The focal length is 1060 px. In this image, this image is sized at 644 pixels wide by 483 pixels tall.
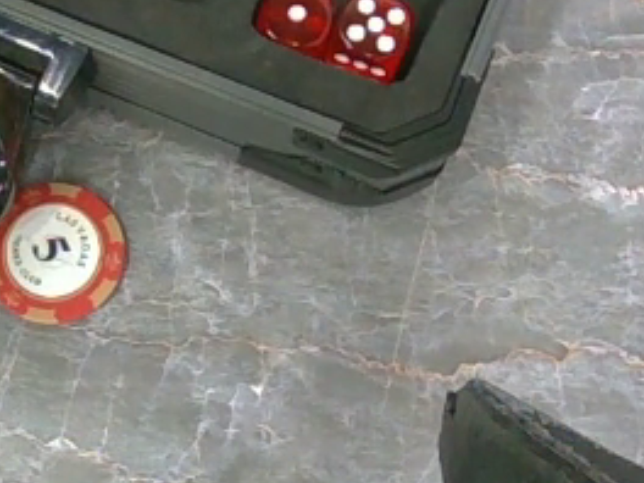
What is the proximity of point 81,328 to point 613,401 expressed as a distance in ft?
0.47

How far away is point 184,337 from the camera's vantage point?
0.28m

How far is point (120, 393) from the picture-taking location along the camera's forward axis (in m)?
0.28

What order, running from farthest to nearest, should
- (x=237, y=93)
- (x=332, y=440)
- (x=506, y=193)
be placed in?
(x=506, y=193) → (x=332, y=440) → (x=237, y=93)

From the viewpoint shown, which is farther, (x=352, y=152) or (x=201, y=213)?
(x=201, y=213)

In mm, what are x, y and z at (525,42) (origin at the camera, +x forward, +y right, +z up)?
(318, 57, 57)

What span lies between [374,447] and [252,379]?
3.7 cm

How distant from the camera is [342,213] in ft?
0.98

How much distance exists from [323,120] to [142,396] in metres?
0.09

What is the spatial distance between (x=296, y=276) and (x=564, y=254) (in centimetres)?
7.4

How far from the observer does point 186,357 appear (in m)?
0.28

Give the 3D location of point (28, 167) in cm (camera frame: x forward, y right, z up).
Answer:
(29.1, -8.3, 2.1)

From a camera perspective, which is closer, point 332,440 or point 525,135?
point 332,440

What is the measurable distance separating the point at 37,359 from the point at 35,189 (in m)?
0.05

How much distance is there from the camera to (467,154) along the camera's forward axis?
0.31 metres

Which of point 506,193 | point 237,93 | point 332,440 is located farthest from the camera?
point 506,193

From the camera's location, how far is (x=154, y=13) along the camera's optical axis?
0.819ft

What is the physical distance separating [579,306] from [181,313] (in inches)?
4.25

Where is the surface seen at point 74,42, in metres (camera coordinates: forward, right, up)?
(0.248, -0.059, 0.047)

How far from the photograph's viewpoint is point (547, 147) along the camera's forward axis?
12.22 inches

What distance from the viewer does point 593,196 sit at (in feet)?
1.01

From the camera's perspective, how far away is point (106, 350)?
0.924 feet

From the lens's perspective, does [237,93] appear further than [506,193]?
No
